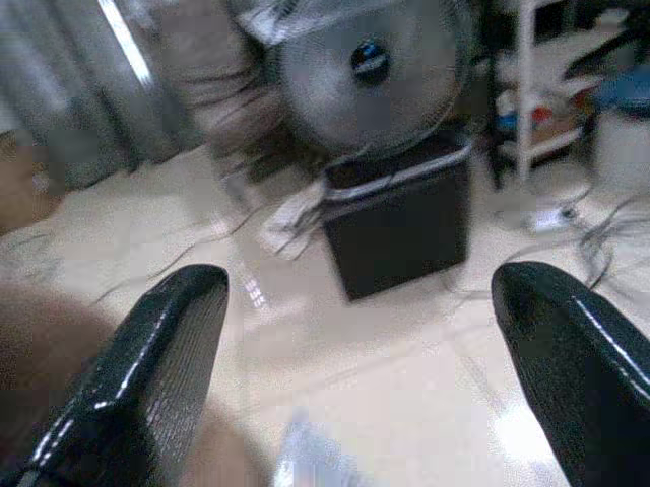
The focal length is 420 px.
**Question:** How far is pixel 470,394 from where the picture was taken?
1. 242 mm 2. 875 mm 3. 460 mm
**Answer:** 2. 875 mm

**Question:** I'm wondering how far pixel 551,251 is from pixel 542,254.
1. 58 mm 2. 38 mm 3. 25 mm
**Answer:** 3. 25 mm

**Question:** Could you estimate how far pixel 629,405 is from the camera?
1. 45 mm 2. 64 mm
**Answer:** 2. 64 mm

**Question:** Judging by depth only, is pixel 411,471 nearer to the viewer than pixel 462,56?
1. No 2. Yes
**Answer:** 2. Yes

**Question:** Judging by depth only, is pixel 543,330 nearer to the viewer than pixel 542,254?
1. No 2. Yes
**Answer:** 2. Yes

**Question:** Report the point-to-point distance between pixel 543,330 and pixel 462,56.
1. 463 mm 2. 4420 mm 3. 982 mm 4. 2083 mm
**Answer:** 3. 982 mm

